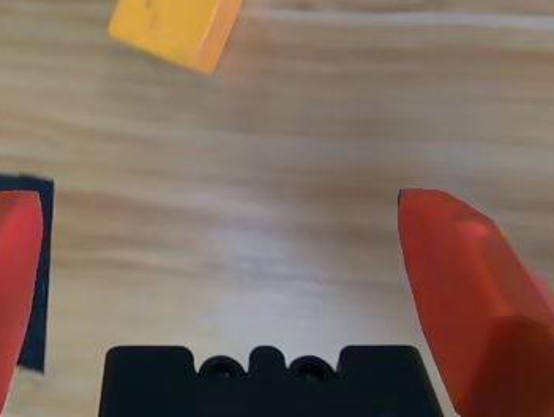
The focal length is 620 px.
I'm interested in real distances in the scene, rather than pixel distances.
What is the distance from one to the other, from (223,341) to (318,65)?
0.449ft

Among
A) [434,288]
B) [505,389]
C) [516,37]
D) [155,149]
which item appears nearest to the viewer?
[505,389]

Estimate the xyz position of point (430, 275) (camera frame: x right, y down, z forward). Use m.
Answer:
(0.032, 0.014, 0.136)

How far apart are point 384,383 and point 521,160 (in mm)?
218

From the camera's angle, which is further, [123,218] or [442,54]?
[123,218]

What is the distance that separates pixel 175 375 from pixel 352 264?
21.6cm

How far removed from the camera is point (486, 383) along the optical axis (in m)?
0.115

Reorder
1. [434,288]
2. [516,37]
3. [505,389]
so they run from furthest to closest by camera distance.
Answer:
[516,37] > [434,288] > [505,389]

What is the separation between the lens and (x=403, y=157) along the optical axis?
27.9cm

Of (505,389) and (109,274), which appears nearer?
(505,389)

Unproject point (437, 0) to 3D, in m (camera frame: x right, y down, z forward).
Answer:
(0.068, -0.088, 0.268)

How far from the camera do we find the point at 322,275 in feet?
0.954

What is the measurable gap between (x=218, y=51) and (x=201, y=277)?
0.348ft

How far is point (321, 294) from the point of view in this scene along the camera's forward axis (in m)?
0.292

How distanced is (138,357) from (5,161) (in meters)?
0.254

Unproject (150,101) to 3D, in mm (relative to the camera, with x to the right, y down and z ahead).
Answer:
(-60, -51, 287)

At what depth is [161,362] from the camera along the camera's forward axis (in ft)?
0.259

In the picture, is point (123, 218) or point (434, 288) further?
point (123, 218)

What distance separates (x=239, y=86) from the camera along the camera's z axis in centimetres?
28.2

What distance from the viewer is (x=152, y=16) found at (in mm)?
243

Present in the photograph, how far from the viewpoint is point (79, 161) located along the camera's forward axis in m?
0.295

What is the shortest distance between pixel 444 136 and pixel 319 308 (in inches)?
3.73

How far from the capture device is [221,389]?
0.251 ft
